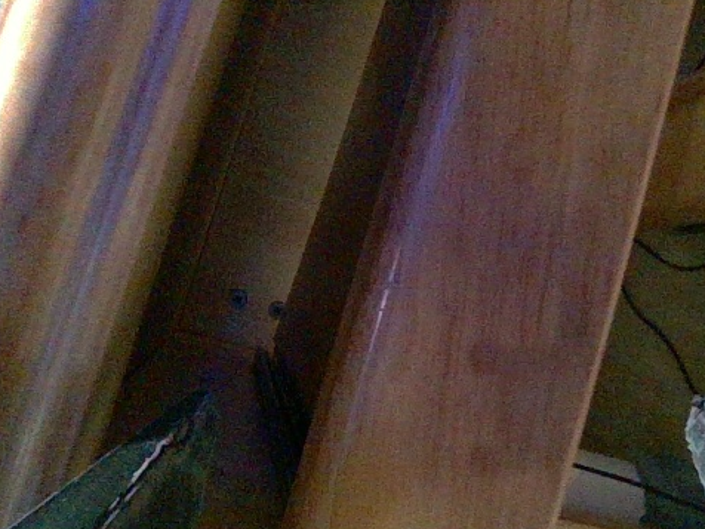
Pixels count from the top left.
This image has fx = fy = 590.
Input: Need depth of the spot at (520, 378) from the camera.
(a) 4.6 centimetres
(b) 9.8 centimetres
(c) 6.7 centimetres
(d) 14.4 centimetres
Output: b
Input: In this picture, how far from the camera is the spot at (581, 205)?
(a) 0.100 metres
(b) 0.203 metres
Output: a
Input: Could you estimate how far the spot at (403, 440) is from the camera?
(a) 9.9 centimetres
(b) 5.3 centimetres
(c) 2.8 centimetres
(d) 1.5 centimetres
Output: a
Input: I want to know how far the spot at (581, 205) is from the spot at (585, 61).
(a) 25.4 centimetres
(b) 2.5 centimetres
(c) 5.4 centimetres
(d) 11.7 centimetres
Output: b
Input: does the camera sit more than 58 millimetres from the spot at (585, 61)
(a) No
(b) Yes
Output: b
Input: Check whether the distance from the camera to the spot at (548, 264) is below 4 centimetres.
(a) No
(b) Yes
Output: a
